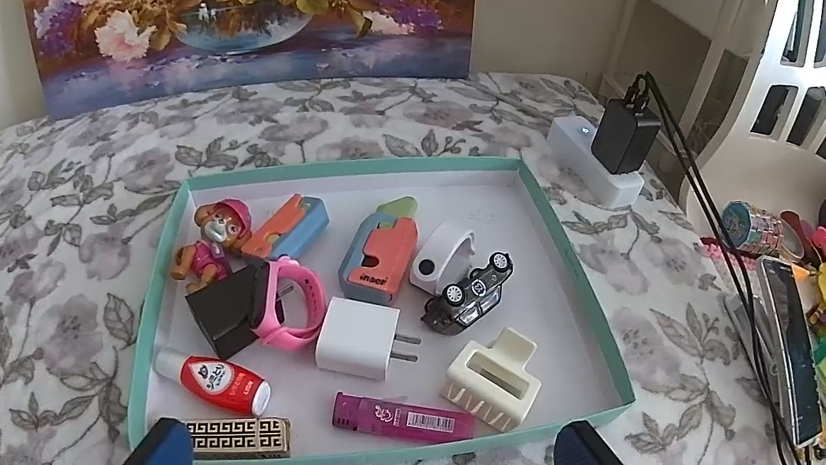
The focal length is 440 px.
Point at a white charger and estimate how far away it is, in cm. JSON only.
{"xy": [359, 333], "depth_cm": 25.2}
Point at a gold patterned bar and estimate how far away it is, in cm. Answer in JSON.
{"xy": [217, 439], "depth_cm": 22.4}
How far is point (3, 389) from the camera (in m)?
0.246
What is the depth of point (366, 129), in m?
0.427
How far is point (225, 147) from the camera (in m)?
0.414
